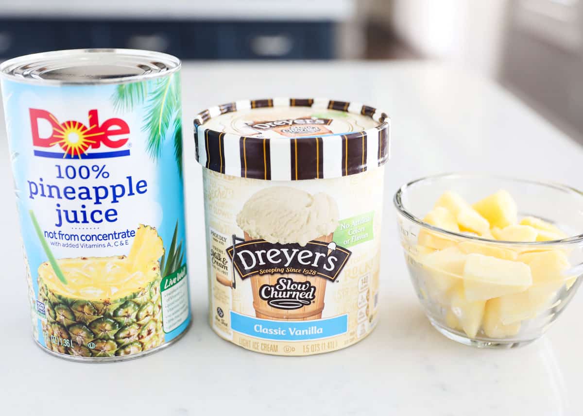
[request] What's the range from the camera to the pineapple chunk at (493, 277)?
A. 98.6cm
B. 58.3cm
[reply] B. 58.3cm
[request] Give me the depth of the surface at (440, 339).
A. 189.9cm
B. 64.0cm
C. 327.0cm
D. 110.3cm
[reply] B. 64.0cm
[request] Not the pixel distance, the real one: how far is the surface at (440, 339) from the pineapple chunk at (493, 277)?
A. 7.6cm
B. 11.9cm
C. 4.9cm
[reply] A. 7.6cm
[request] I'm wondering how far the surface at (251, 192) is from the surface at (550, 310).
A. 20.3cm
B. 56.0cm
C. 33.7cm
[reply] A. 20.3cm
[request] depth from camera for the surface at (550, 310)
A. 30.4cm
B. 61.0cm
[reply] B. 61.0cm
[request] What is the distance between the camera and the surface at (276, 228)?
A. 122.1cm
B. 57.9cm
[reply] B. 57.9cm
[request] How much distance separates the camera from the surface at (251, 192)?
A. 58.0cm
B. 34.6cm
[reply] A. 58.0cm
